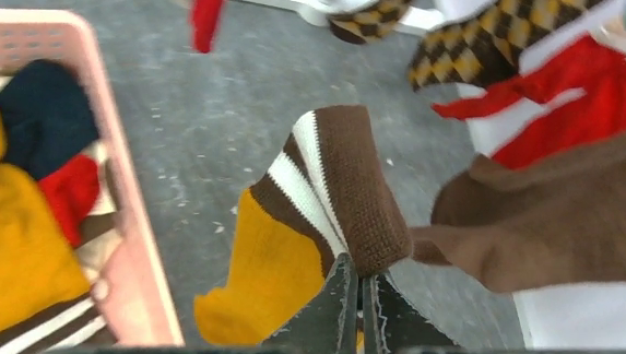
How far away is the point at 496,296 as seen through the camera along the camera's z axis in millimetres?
592

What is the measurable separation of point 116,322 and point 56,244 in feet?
0.276

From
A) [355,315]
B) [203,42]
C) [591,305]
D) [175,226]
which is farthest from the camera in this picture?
[591,305]

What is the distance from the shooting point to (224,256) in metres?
0.465

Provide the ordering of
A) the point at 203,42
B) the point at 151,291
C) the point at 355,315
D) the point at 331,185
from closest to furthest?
the point at 355,315
the point at 331,185
the point at 203,42
the point at 151,291

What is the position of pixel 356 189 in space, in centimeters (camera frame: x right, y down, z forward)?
(1.3, 0.4, 13.8)

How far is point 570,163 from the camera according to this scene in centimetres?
30.3

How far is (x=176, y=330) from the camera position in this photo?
35.0cm

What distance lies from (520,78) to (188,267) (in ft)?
1.155

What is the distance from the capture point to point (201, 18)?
0.285m

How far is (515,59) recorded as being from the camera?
448 mm

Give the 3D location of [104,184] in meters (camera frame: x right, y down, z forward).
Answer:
(-0.168, 0.007, 0.406)

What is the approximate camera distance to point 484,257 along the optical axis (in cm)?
30.4

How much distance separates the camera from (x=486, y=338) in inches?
22.33

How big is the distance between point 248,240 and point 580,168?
222 millimetres

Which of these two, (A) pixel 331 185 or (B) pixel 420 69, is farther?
(B) pixel 420 69

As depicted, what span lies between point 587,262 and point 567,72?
0.631 feet

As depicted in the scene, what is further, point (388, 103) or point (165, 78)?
point (388, 103)

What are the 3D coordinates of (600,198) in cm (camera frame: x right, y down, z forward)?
(16.4, 1.2, 25.1)

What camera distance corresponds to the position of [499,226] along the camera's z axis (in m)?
0.309

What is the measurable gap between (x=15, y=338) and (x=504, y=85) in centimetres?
45.4

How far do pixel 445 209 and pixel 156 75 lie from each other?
1.018ft

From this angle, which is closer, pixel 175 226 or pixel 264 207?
pixel 264 207
